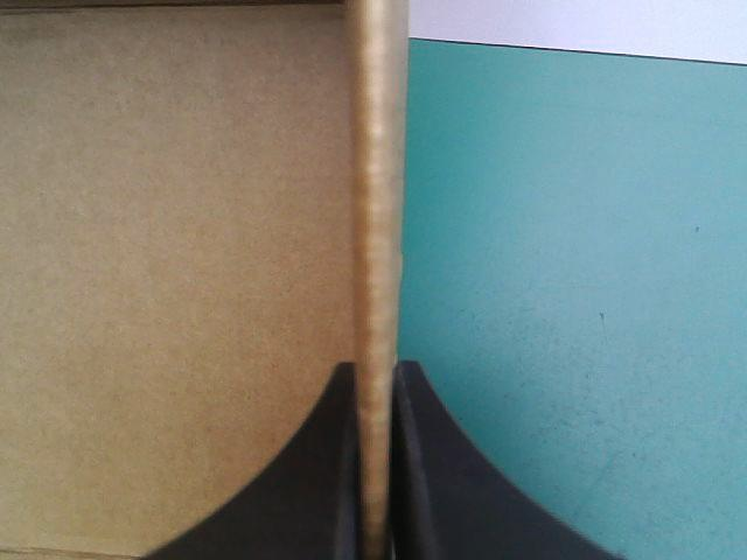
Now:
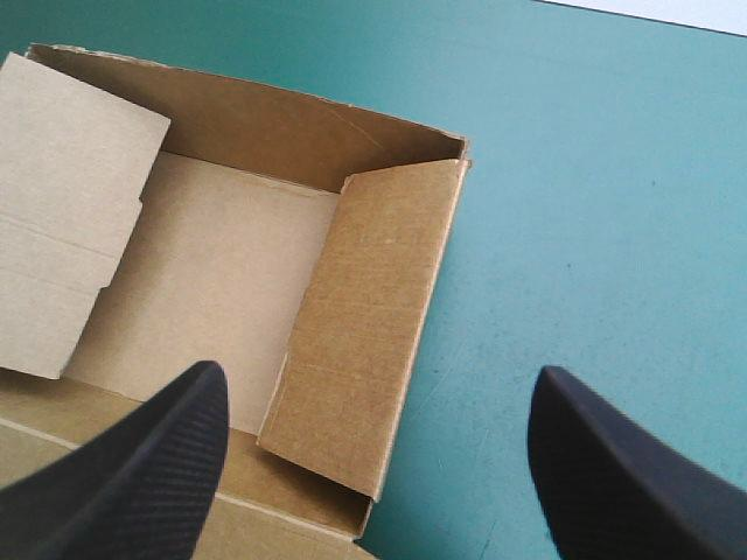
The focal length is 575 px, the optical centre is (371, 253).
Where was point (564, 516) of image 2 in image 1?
on the gripper
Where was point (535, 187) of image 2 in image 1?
[567, 235]
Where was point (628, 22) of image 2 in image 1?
[672, 66]
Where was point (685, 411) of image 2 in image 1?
[728, 475]
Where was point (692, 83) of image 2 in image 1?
[743, 123]
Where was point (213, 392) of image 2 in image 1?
on the gripper
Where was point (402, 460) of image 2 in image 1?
hidden
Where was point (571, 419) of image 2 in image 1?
on the gripper
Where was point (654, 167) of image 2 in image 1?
[698, 212]
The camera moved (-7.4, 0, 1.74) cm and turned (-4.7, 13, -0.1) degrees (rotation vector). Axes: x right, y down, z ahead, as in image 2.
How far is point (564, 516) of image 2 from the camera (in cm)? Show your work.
Same point in image 1: it moves with the camera, so can't triangulate
Depth ≈ 10.3 cm
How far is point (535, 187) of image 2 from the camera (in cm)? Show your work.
Same point in image 1: (567, 235)
Lens distortion: small
Without the rotation = (567, 235) rotated by (4.7, -13, 0.1) degrees = (430, 190)
Parallax in x = 430 - 535 = -105 px
Pixels from centre = 430 - 371 = 59 px
Depth = (focal length · move right - pixels from centre · move ahead) / parallax = (575 · (-7.4) - 59 · 1.74) / (-105) = (-4255 - 102.66) / (-105) = -4357.66 / (-105) = 41.5 cm
